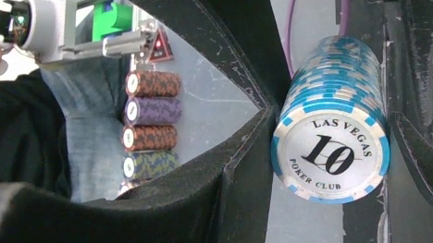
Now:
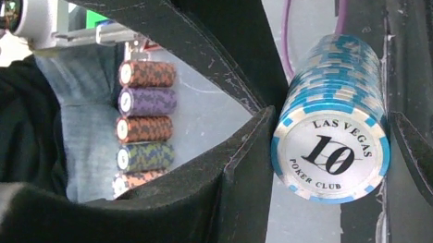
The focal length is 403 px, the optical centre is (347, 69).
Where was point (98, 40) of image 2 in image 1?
[104, 52]
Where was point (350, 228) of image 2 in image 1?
[352, 230]
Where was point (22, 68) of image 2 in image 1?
[28, 82]
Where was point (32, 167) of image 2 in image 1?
[37, 179]
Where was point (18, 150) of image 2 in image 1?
[23, 162]
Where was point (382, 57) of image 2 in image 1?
[382, 62]
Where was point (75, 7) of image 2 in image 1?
[83, 18]
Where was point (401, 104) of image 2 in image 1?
[400, 106]
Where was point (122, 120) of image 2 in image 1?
[128, 129]
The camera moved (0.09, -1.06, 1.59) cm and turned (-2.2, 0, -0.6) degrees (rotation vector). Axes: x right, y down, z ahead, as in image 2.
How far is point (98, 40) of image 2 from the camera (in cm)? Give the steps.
Same point in image 1: (104, 52)
Lens distortion: small
Corrected for the turn = (104, 52) rotated by (2.2, 0, 0.6) degrees = (104, 34)
Disparity in x = 104 - 98 = 6 px, too small to triangulate
Depth by eye: about 68.7 cm
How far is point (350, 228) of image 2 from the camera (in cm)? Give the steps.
Same point in image 1: (352, 230)
Lens distortion: small
Corrected for the turn = (352, 230) rotated by (2.2, 0, 0.6) degrees = (350, 212)
Disparity in y = 212 - 228 = -16 px
Pixels from centre = 212 - 69 = 143 px
Depth = (focal length * move down - pixels from centre * move ahead) / disparity = (403 * (-1.06) - 143 * 1.59) / (-16) = (-427.18 - 227.37) / (-16) = -654.55 / (-16) = 40.9 cm
